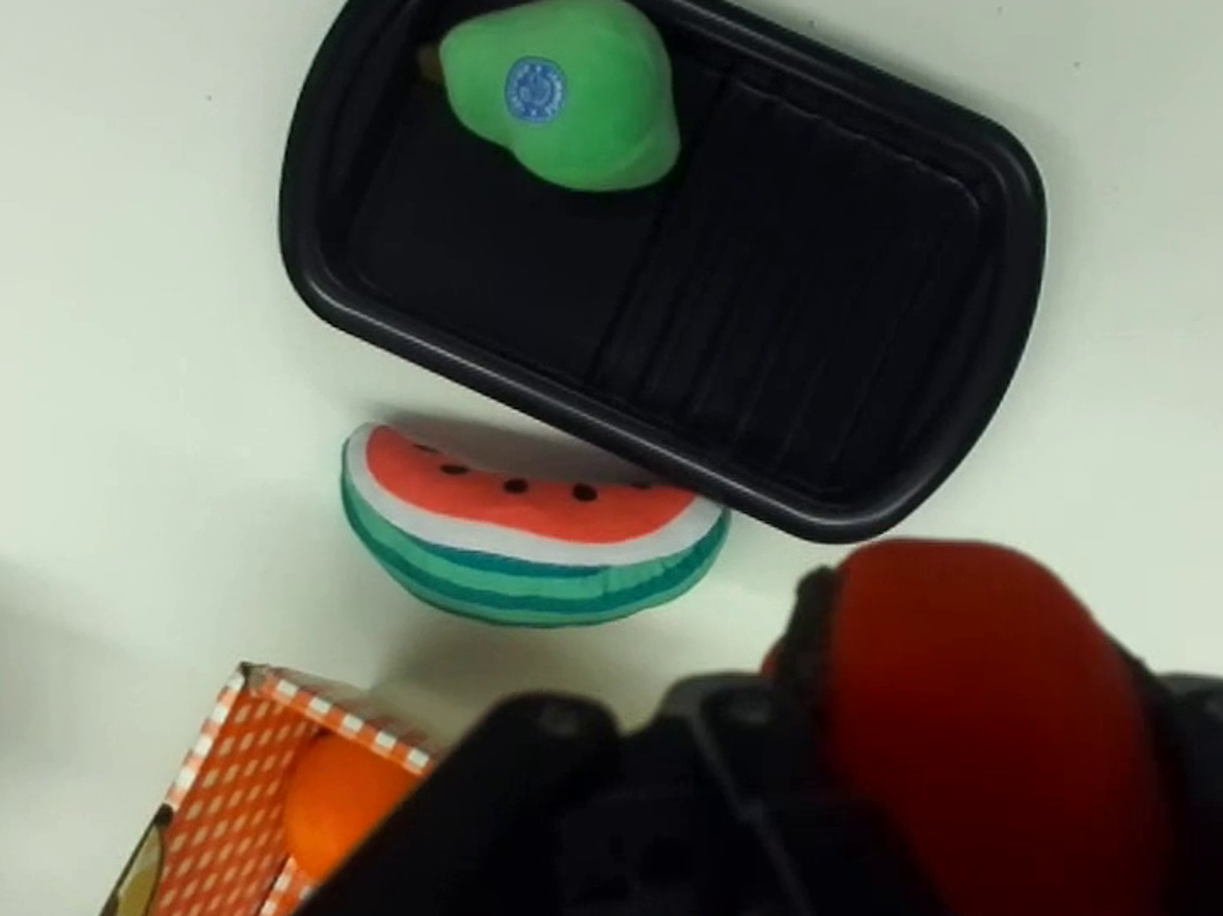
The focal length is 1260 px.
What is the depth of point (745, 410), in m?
0.445
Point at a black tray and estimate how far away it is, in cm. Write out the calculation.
Position in the image: (752, 321)
Edges: (313, 69), (1009, 379)
Size in pixels = sqrt((1009 - 313)**2 + (379 - 69)**2) = 762 px
True size ~ 25.8 cm
Distance from the camera = focal length * true size / size in pixels = 1260 * 25.8 / 762 = 42.7 cm
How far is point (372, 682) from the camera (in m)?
0.459
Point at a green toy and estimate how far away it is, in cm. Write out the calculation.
Position in the image: (554, 69)
Edges: (461, 119), (671, 77)
Size in pixels = sqrt((671 - 461)**2 + (119 - 77)**2) = 214 px
True size ~ 7.2 cm
Distance from the camera = focal length * true size / size in pixels = 1260 * 7.2 / 214 = 42.4 cm
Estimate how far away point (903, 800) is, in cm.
12.2
